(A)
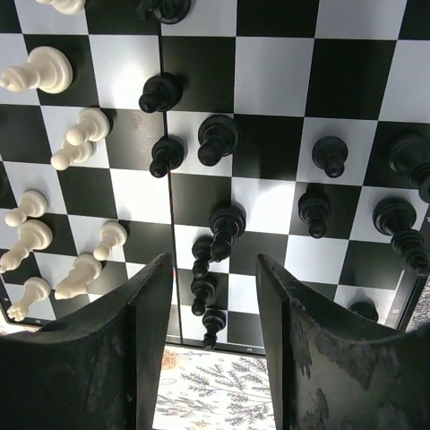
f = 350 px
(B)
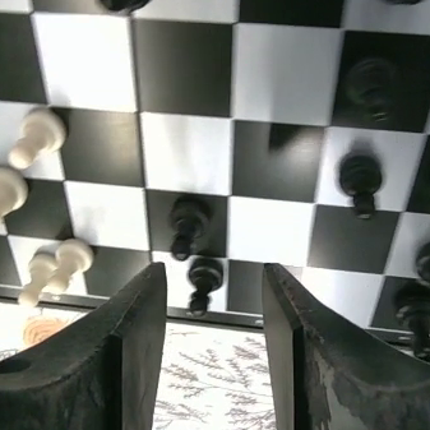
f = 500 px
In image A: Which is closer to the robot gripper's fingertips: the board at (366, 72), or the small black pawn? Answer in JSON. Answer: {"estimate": "small black pawn"}
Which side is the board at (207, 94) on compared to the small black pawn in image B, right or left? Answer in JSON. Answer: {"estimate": "left"}
